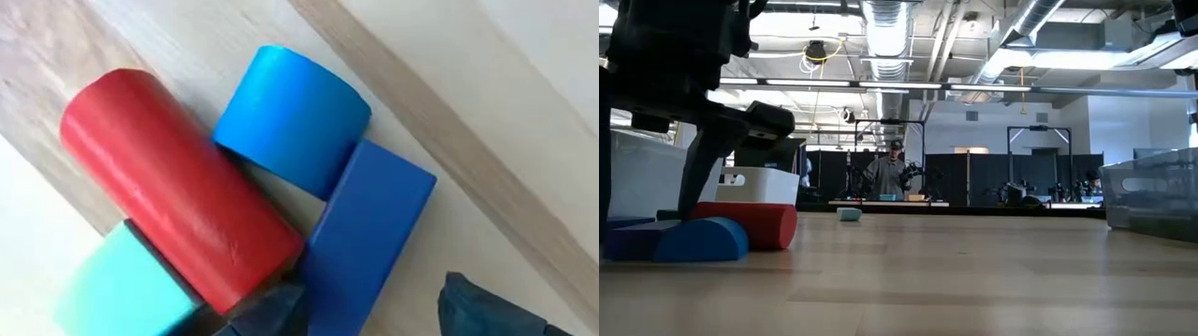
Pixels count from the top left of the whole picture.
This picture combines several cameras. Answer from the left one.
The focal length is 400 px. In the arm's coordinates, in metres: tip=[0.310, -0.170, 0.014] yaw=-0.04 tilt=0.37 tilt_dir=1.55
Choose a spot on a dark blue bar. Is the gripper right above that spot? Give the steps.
Dark blue bar: at (362, 263)
Spot straight below the gripper: (371, 294)
Error right in the picture ≈ -0.002 m
Error up in the picture ≈ 0.010 m
Picture right, in the arm's axes = (cos(yaw), sin(yaw)) = (cos(-0.04), sin(-0.04)) = (0.999, -0.040)
Picture up, in the arm's axes = (-sin(yaw), cos(yaw)) = (0.040, 0.999)
Move = error right * picture right + error up * picture up = -0.002 * (0.999, -0.040) + 0.010 * (0.040, 0.999) = (-0.002, 0.010) m
New position = tip + move = (0.310, -0.170) + (-0.002, 0.010) = (0.308, -0.160) m
Distance to move = sqrt((-0.002)^2 + 0.010^2) = 0.010 m
Lined up (within 0.02 m)? 0.010 < 0.02, so yes
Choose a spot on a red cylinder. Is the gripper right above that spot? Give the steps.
Red cylinder: at (177, 203)
Spot straight below the gripper: (371, 294)
Error right in the picture ≈ -0.045 m
Error up in the picture ≈ 0.024 m
Picture right, in the arm's axes = (cos(yaw), sin(yaw)) = (cos(-0.04), sin(-0.04)) = (0.999, -0.040)
Picture up, in the arm's axes = (-sin(yaw), cos(yaw)) = (0.040, 0.999)
Move = error right * picture right + error up * picture up = -0.045 * (0.999, -0.040) + 0.024 * (0.040, 0.999) = (-0.044, 0.026) m
New position = tip + move = (0.310, -0.170) + (-0.044, 0.026) = (0.266, -0.144) m
Distance to move = sqrt((-0.044)^2 + 0.026^2) = 0.051 m
Lined up (within 0.02 m)? 0.051 >= 0.02, so no
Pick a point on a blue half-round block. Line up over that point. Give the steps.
Blue half-round block: at (292, 116)
Spot straight below the gripper: (371, 294)
Error right in the picture ≈ -0.020 m
Error up in the picture ≈ 0.045 m
Picture right, in the arm's axes = (cos(yaw), sin(yaw)) = (cos(-0.04), sin(-0.04)) = (0.999, -0.040)
Picture up, in the arm's axes = (-sin(yaw), cos(yaw)) = (0.040, 0.999)
Move = error right * picture right + error up * picture up = -0.020 * (0.999, -0.040) + 0.045 * (0.040, 0.999) = (-0.018, 0.046) m
New position = tip + move = (0.310, -0.170) + (-0.018, 0.046) = (0.292, -0.124) m
Distance to move = sqrt((-0.018)^2 + 0.046^2) = 0.049 m
Lined up before moving (within 0.02 m)? 0.049 >= 0.02, so no
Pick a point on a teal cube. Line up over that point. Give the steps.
Teal cube: at (115, 302)
Spot straight below the gripper: (371, 294)
Error right in the picture ≈ -0.063 m
Error up in the picture ≈ 0.000 m
Picture right, in the arm's axes = (cos(yaw), sin(yaw)) = (cos(-0.04), sin(-0.04)) = (0.999, -0.040)
Picture up, in the arm's axes = (-sin(yaw), cos(yaw)) = (0.040, 0.999)
Move = error right * picture right + error up * picture up = -0.063 * (0.999, -0.040) + 0.000 * (0.040, 0.999) = (-0.063, 0.003) m
New position = tip + move = (0.310, -0.170) + (-0.063, 0.003) = (0.247, -0.167) m
Distance to move = sqrt((-0.063)^2 + 0.003^2) = 0.063 m
Lined up before moving (within 0.02 m)? 0.063 >= 0.02, so no
